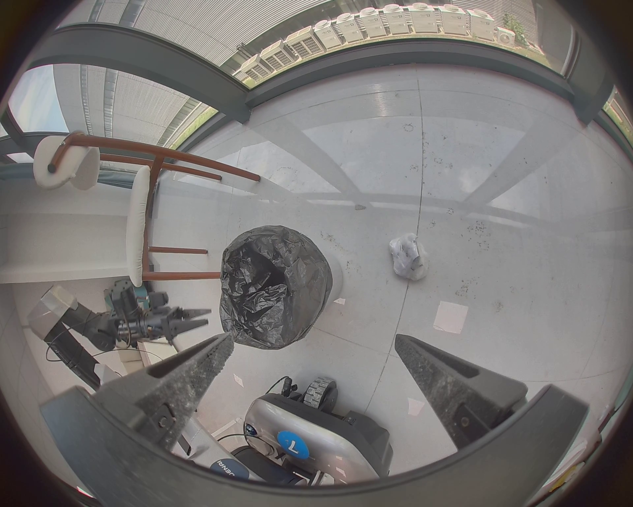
Camera distance of pixel x=424, y=237? Roughly is fine. Don't use digits.
thirty-eight centimetres
Let me check the distance from pixel x=424, y=368 to pixel x=419, y=161. Roughly is fine. Don't use digits.
forty-eight centimetres
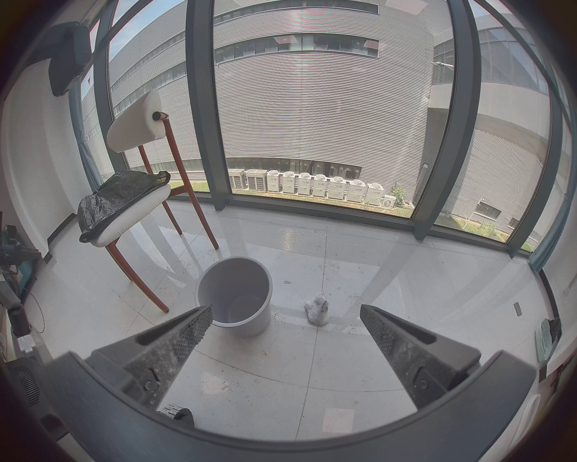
Camera distance of pixel x=369, y=103? Roughly is fine. Don't use digits.
sixty-two centimetres
Let me check the distance from pixel x=427, y=199 to pixel x=301, y=168. Roughly is fine. Don't use digits.
eighty-four centimetres
